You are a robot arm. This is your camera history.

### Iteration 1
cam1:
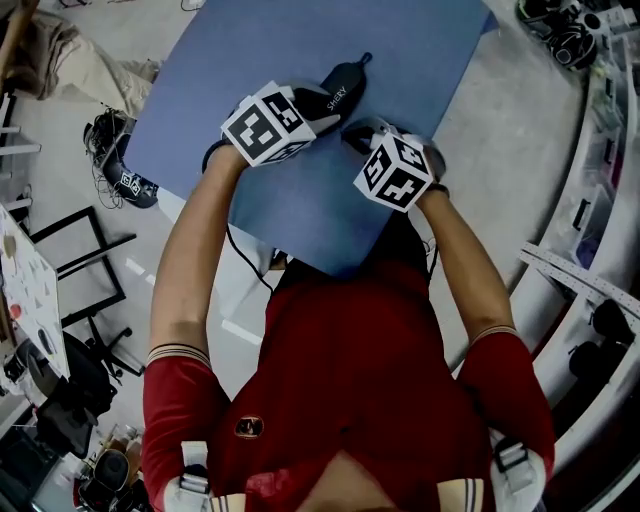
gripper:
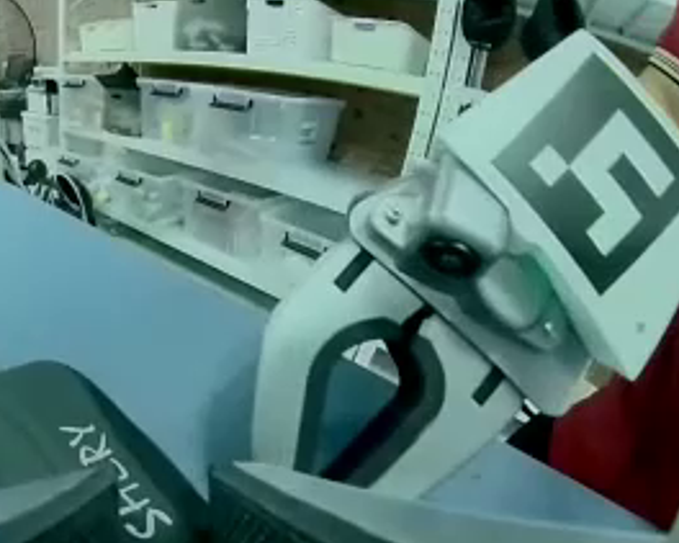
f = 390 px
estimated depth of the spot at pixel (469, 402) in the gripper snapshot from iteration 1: 0.15 metres

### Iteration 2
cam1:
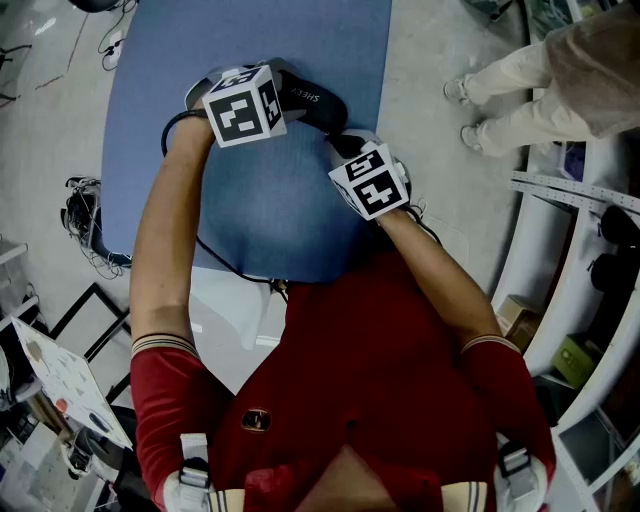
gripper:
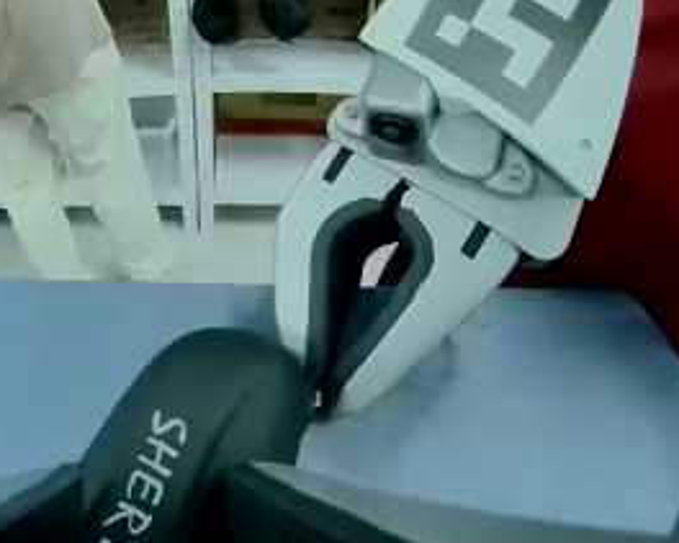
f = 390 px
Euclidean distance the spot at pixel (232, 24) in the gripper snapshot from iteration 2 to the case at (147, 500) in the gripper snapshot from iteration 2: 1.27 metres
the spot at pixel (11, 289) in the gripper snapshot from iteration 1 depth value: 0.22 metres
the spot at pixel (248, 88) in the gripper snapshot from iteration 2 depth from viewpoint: 1.23 metres
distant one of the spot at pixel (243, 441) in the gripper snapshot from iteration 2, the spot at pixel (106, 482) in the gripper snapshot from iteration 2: The spot at pixel (243, 441) in the gripper snapshot from iteration 2
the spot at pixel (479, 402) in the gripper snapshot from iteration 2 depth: 0.22 metres
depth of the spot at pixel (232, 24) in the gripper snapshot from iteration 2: 1.05 metres
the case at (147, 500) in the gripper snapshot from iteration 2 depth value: 0.09 metres
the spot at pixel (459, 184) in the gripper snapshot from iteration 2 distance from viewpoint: 0.16 metres
